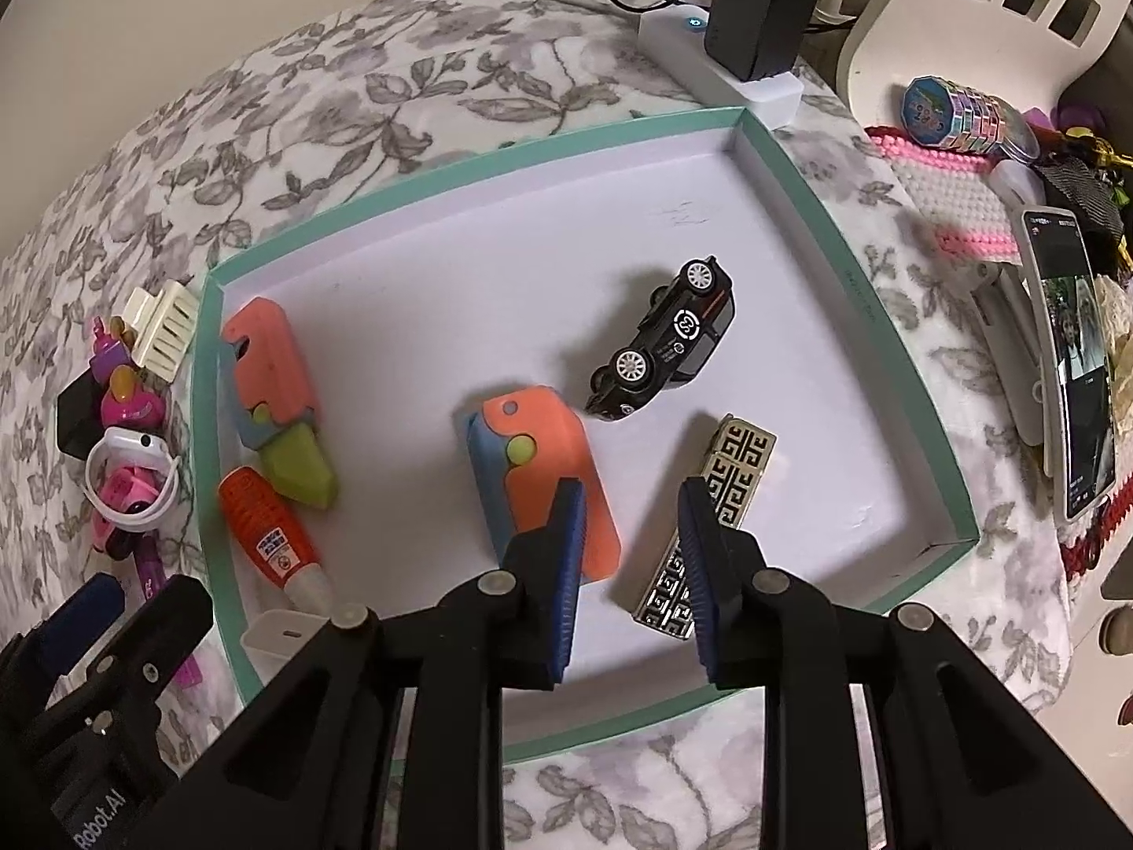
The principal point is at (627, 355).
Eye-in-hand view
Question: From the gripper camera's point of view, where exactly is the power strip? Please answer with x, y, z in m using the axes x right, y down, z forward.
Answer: (0.070, -0.149, 0.227)

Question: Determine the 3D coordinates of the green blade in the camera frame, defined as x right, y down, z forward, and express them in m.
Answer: (-0.127, 0.039, 0.155)

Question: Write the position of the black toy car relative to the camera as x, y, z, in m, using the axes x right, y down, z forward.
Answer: (0.014, -0.009, 0.162)

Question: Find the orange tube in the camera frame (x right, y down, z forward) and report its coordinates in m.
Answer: (-0.136, 0.064, 0.138)

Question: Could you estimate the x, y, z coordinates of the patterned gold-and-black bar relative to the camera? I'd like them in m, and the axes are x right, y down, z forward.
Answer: (0.040, 0.032, 0.162)

